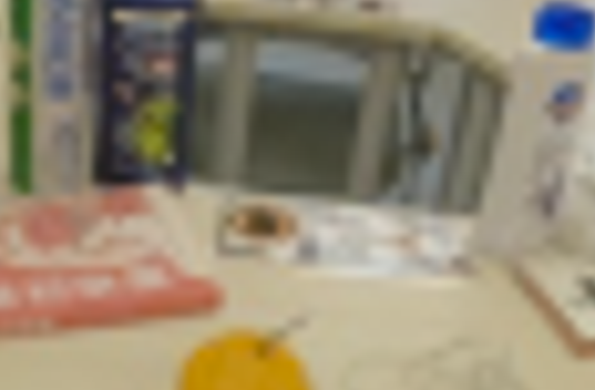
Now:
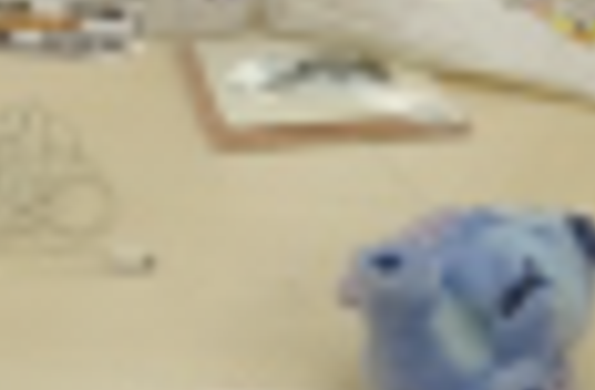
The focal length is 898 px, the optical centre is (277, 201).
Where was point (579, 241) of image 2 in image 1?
out of view
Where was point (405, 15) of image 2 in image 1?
out of view
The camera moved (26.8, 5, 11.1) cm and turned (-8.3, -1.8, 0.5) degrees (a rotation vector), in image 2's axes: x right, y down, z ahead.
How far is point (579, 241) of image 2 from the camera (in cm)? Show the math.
In image 1: out of view, so can't triangulate
Estimated depth ≈ 35.9 cm
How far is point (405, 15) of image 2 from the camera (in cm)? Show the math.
In image 1: out of view, so can't triangulate
Estimated depth ≈ 61.1 cm
